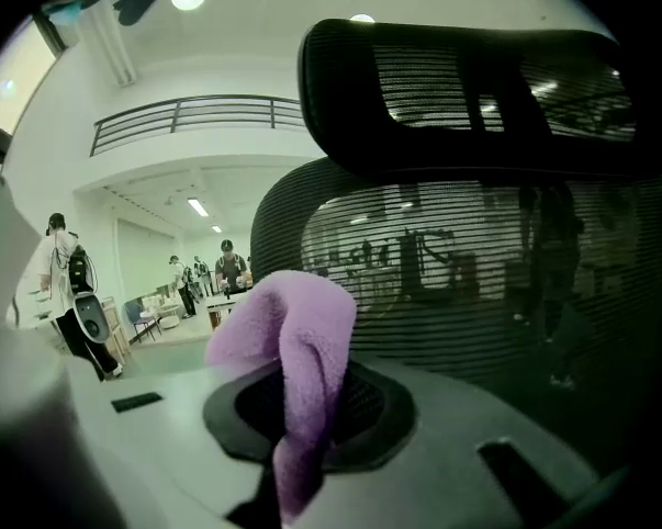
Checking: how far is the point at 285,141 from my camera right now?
Around 1806 millimetres.

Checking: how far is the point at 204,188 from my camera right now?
Around 2326 millimetres.

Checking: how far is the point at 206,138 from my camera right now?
Around 1360 millimetres.

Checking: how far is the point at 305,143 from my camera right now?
Around 1927 millimetres.

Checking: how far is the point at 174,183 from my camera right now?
Around 1893 millimetres.

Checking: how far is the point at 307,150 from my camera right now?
Around 1949 millimetres.

